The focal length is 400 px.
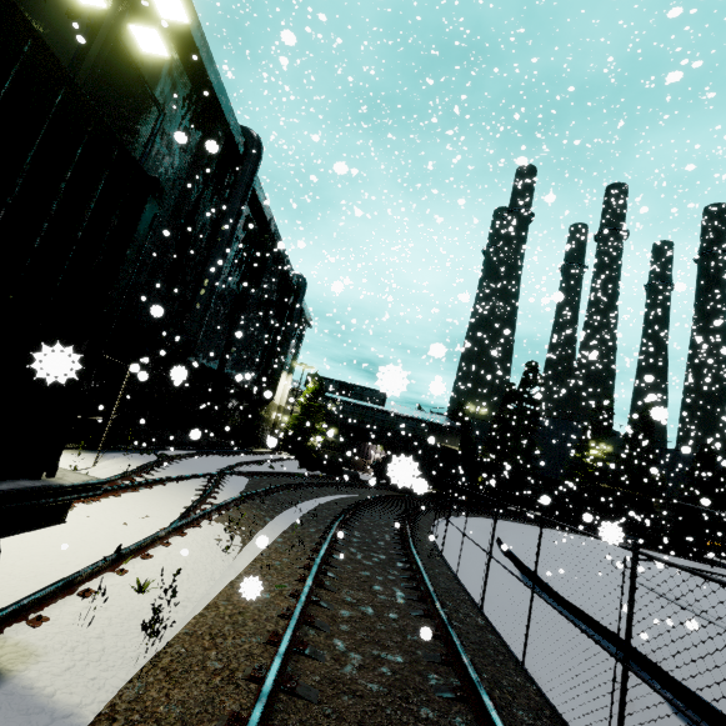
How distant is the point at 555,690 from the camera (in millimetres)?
5447

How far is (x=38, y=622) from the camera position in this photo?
3585mm

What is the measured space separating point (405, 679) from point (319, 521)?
765cm

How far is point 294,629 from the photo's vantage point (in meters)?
4.45

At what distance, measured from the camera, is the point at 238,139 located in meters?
19.2

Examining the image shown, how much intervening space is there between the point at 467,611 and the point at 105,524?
6.59 m

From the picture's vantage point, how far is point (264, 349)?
1368 inches

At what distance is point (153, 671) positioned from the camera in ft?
11.9

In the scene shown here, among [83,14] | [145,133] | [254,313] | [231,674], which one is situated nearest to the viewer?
[231,674]

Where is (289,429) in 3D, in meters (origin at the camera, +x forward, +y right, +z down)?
(43.67, -8.15, 7.20)

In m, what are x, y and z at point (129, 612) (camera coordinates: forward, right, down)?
(4.27, -2.52, 2.68)

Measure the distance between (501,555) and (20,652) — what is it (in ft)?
49.2

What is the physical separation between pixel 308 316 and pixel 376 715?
42.6 meters

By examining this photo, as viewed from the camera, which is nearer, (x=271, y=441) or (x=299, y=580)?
(x=271, y=441)

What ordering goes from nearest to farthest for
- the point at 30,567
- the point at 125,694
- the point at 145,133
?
1. the point at 125,694
2. the point at 30,567
3. the point at 145,133

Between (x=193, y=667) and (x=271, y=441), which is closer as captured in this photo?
(x=193, y=667)

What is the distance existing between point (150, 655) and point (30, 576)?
182 cm

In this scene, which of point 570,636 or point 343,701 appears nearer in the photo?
point 343,701

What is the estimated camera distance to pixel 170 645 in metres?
4.11

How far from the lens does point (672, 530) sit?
3917cm

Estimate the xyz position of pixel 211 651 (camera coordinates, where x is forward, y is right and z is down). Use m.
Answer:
(4.07, -1.55, 2.93)

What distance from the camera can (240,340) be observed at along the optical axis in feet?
94.4

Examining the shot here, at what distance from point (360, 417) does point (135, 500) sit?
133ft
